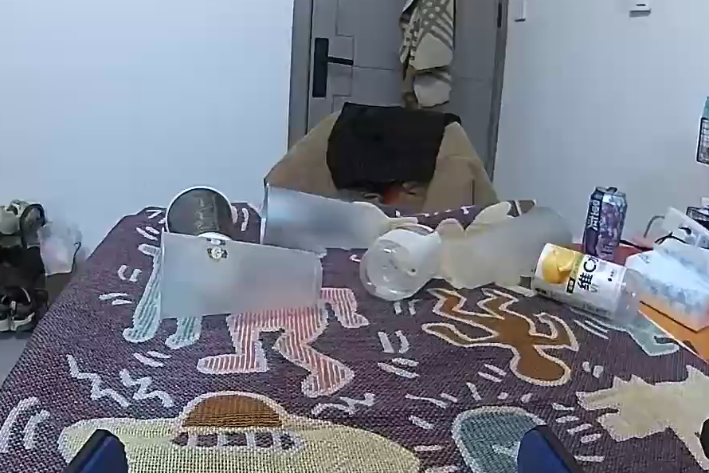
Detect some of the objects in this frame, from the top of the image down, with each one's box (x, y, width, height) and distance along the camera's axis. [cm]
beige chair: [266, 113, 233, 99]; 107.5 cm
purple drink can: [582, 187, 45, 74]; 66.7 cm
white plastic bottle: [360, 226, 83, 75]; 49.4 cm

